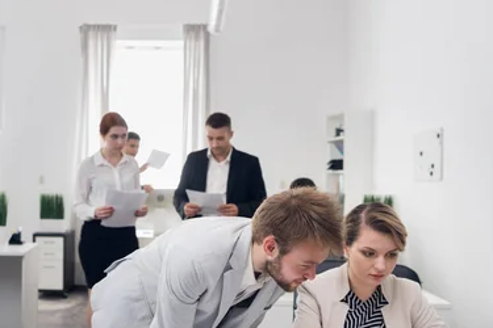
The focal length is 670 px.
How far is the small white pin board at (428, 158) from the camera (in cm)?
480.5
